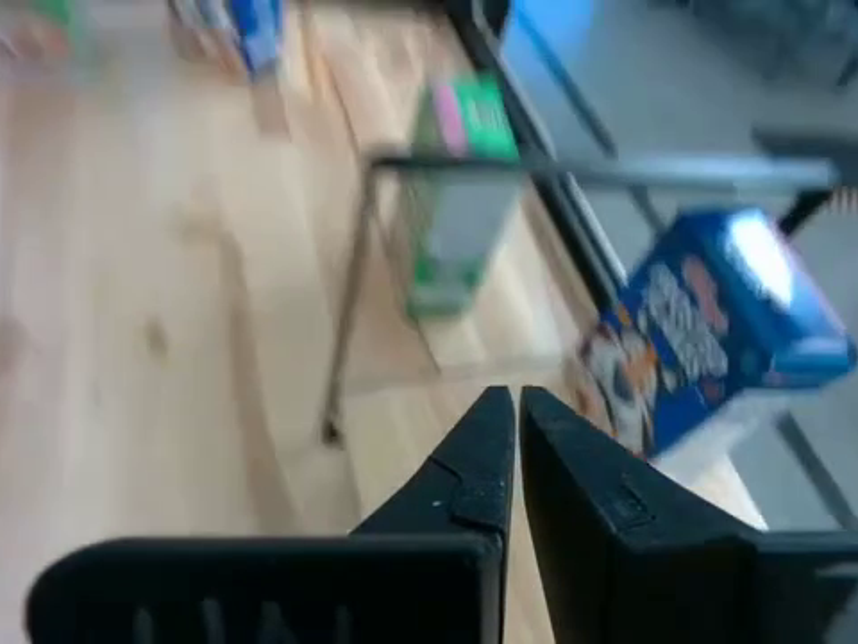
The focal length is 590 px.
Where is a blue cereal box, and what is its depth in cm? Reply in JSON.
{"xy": [719, 333], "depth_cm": 20.9}
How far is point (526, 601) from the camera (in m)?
0.238
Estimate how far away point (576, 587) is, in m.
0.070
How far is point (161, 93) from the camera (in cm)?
41.8
